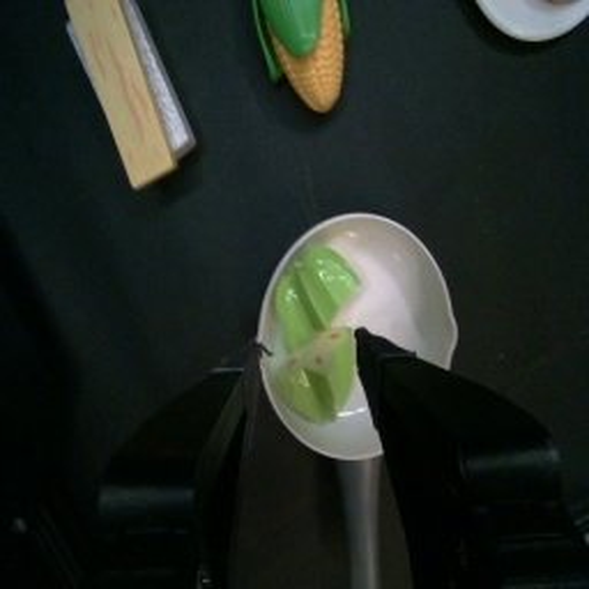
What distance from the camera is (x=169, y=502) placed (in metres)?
0.070

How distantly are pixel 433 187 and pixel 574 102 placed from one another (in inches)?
4.09

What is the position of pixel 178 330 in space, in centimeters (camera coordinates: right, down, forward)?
(-8.4, 1.8, 25.9)

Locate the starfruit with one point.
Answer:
(318,300)

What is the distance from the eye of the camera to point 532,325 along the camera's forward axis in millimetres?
272

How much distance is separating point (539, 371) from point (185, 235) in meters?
0.279

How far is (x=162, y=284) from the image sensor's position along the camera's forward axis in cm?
25.4

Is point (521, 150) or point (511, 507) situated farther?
point (521, 150)

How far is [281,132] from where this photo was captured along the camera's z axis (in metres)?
0.241

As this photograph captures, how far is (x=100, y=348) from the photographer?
0.853 feet

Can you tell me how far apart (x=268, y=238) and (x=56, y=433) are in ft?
0.640

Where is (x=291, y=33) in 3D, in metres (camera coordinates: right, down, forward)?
(-0.003, -0.107, 0.193)

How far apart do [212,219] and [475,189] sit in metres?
0.185

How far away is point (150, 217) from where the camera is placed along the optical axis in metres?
0.247

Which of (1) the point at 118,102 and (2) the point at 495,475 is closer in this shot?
(2) the point at 495,475

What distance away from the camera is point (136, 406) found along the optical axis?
0.267 m

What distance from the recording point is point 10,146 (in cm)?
23.6

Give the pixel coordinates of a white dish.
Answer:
(410, 288)
